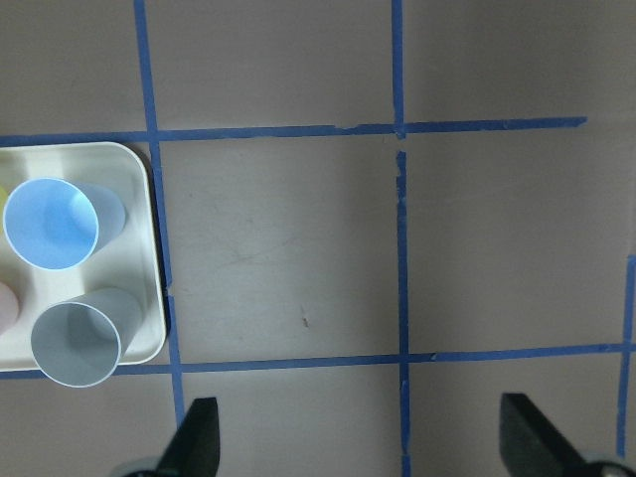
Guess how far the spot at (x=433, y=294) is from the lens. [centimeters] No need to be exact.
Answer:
Approximately 48 centimeters.
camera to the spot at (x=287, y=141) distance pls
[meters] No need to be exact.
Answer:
Approximately 0.45 meters.
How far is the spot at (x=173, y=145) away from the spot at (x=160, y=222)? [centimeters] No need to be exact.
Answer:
Approximately 8 centimeters.
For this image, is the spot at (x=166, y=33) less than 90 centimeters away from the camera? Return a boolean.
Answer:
True
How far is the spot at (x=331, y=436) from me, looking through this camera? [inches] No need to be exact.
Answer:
Approximately 20 inches.
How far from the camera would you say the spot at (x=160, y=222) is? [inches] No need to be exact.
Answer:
Approximately 18 inches.
